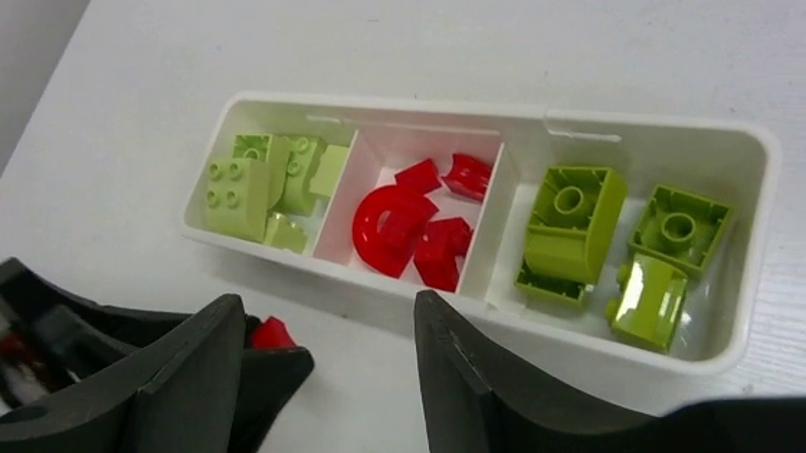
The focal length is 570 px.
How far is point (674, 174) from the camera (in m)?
0.248
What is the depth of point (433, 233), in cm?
29.3
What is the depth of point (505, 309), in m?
0.286
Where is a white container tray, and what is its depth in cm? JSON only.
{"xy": [724, 161], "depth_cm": 22.5}
